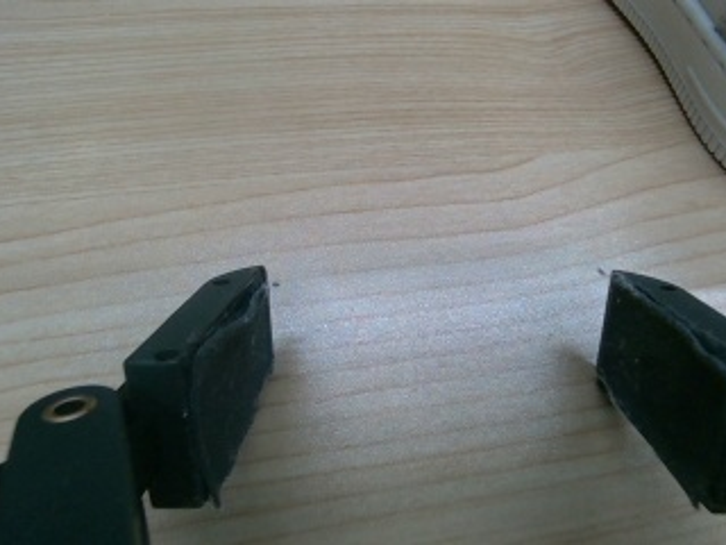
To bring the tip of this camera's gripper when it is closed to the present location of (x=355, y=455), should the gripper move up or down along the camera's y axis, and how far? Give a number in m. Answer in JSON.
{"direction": "down", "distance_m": 0.028}

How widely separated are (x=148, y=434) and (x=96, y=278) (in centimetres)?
6.7

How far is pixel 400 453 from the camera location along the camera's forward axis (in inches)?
3.79

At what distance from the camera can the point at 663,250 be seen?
0.379ft

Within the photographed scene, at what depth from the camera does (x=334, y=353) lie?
0.351ft

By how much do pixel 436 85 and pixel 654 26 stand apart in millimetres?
68

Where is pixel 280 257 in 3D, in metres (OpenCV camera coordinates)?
(-0.020, -0.004, 0.119)

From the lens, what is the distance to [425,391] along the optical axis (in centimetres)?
10.2

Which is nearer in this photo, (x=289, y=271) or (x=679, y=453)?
(x=679, y=453)

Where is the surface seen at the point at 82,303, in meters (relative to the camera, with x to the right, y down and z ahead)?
(-0.064, 0.007, 0.116)

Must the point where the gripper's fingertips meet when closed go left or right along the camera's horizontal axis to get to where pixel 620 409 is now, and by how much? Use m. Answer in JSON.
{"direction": "right", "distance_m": 0.037}

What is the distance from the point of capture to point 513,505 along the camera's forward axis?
90 millimetres

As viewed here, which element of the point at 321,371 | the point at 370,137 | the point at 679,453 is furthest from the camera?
the point at 370,137

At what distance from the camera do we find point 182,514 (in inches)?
3.62

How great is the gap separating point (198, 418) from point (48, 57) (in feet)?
0.49

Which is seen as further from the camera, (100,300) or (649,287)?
(100,300)

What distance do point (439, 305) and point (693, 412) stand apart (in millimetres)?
55

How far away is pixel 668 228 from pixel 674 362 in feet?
0.20

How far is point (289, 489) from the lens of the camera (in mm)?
94

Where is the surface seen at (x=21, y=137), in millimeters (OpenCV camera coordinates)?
(-95, -38, 142)

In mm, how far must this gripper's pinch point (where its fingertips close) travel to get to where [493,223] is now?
27

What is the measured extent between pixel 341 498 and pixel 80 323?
0.07m

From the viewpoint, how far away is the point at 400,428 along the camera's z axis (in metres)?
0.10

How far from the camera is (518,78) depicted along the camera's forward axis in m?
0.15

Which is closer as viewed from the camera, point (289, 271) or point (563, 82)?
point (289, 271)

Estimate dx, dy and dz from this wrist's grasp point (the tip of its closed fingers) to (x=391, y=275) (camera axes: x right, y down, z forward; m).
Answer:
(-0.009, -0.007, 0.003)

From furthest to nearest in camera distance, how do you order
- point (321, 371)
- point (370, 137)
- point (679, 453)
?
1. point (370, 137)
2. point (321, 371)
3. point (679, 453)
